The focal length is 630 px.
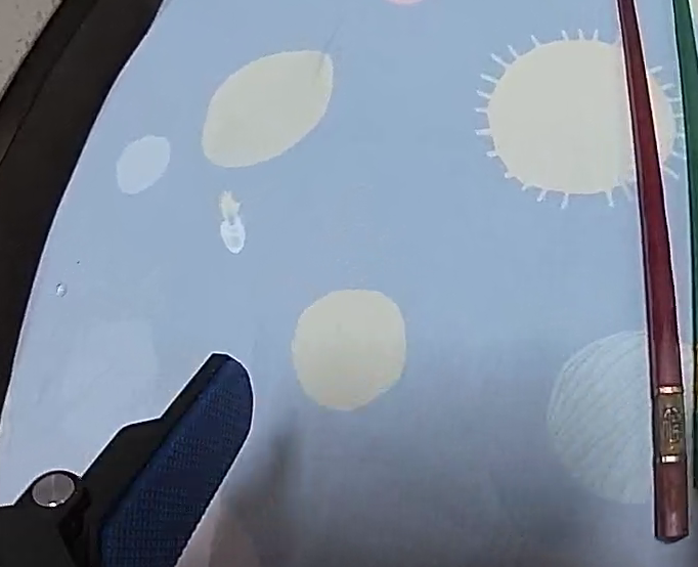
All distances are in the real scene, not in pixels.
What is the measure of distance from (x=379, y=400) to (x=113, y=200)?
121mm

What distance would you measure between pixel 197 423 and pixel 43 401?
0.394 ft

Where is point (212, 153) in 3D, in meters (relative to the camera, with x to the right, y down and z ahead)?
(-0.048, -0.043, 0.211)

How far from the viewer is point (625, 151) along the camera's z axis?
173 mm

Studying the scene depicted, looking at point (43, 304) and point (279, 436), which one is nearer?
point (279, 436)

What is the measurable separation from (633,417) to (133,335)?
0.147 meters

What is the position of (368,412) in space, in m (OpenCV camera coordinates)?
(0.004, 0.034, 0.164)

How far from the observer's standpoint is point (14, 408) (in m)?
0.196

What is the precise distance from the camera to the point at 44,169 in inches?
9.93

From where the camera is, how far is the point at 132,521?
0.267 feet

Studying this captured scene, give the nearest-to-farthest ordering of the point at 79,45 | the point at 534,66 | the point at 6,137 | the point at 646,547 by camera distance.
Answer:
the point at 646,547
the point at 534,66
the point at 6,137
the point at 79,45

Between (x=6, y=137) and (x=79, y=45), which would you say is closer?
(x=6, y=137)

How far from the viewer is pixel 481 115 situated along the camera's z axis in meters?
0.190

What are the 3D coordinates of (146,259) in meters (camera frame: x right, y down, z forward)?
(-0.067, -0.006, 0.201)

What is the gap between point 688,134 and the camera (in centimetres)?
16.9

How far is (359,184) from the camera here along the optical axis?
19.1cm

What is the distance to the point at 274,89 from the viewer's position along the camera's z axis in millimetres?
214

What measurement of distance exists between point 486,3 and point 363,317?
0.123 meters

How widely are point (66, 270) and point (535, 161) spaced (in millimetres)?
165

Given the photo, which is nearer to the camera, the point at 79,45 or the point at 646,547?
the point at 646,547

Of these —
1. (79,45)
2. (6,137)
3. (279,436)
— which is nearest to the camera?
(279,436)

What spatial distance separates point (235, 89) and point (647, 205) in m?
0.146

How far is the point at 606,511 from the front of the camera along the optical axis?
13.8 centimetres
